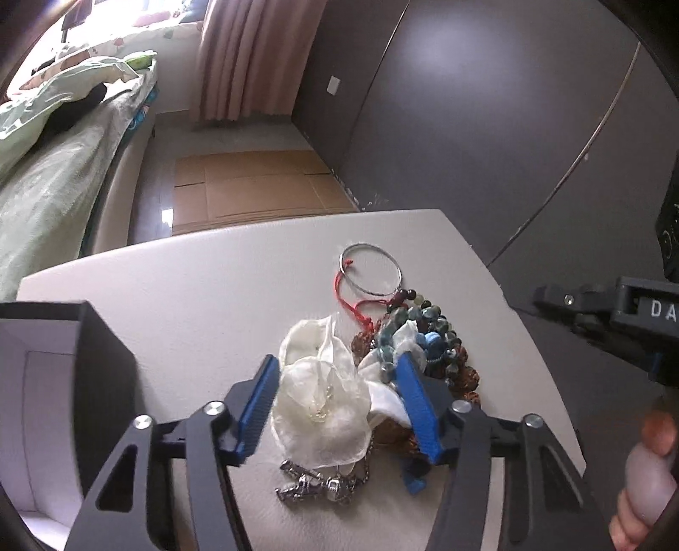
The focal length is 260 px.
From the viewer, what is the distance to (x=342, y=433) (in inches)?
4.19

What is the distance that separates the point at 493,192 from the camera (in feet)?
1.713

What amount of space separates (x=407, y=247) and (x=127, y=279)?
0.229m

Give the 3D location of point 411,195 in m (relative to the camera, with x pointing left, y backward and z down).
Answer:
(-0.225, -0.766, -0.299)

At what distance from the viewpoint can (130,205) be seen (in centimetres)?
55.4

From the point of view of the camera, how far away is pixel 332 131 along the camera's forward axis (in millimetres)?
1039

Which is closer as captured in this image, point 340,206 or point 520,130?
point 520,130

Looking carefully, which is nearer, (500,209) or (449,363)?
(449,363)

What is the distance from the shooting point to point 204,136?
3.449 ft

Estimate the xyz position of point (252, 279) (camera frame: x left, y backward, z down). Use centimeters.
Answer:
(5.7, -16.5, -0.7)

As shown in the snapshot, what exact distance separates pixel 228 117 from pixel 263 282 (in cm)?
143.7

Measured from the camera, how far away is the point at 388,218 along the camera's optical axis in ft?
0.810

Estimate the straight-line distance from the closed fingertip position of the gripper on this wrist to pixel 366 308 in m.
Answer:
0.056

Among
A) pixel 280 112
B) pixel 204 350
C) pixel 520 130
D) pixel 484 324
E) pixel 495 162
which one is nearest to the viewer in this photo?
pixel 204 350

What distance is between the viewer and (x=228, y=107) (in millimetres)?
1053

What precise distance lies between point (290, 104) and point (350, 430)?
1.644 m

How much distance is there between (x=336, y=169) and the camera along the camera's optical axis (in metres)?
1.089

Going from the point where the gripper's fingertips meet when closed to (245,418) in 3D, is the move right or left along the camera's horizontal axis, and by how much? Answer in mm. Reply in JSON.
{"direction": "left", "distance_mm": 29}

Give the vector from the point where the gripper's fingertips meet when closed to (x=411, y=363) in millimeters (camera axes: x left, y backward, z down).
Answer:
(-30, 28, -4)

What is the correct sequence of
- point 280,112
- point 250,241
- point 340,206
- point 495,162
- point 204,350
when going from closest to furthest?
point 204,350
point 250,241
point 495,162
point 340,206
point 280,112

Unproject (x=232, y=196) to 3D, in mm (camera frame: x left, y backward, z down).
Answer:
(393, -855, -345)

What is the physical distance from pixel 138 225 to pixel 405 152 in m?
0.913

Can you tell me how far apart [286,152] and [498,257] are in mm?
1052

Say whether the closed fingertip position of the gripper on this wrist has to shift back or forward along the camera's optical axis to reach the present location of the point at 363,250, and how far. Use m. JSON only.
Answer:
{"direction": "forward", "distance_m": 0.081}

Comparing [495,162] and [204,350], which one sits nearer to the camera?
[204,350]

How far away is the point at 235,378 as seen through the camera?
0.417 feet

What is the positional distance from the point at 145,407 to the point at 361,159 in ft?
3.353
